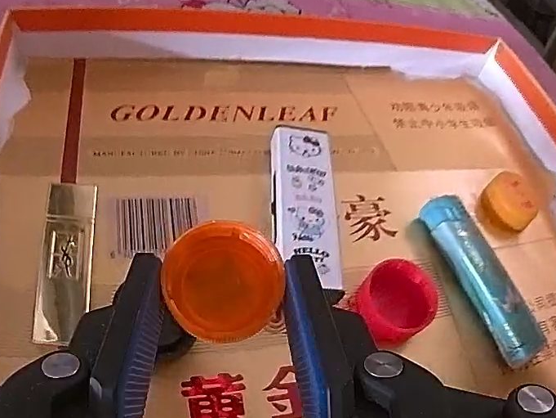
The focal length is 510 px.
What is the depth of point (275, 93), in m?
0.263
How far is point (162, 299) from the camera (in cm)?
11.6
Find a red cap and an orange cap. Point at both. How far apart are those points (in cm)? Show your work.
Red cap: at (397, 298), depth ≈ 18.0 cm
Orange cap: at (224, 276), depth ≈ 12.1 cm
Gap in the image plane ≈ 7.2 cm
Depth gap = 18.0 - 12.1 = 5.9 cm
Total distance = √(gap in the image plane² + depth gap²) = √(7.2² + 5.9²) = 9.3 cm
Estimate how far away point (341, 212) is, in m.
0.209
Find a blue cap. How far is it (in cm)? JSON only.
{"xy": [447, 206], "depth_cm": 20.4}
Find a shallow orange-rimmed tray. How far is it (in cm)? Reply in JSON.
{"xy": [79, 88], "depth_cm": 24.3}
